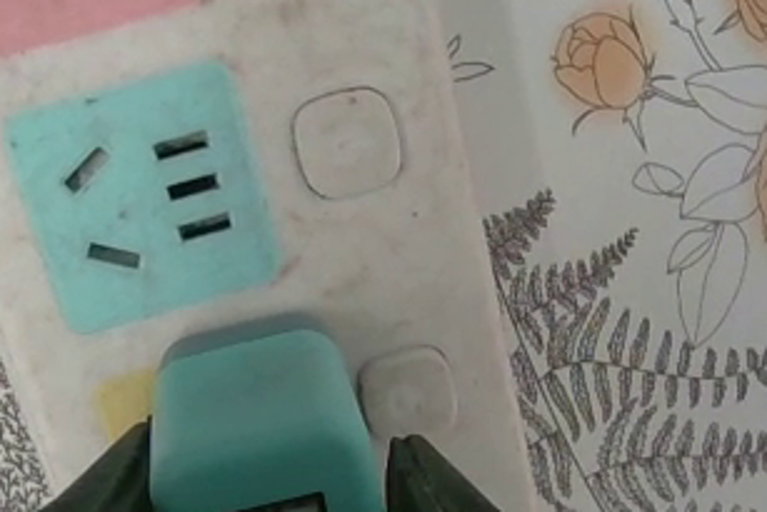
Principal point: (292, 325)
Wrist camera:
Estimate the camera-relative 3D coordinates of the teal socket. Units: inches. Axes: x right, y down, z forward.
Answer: (-0.9, -0.8, 5.7)
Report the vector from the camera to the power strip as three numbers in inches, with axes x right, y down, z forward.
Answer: (-0.3, -1.8, 5.5)
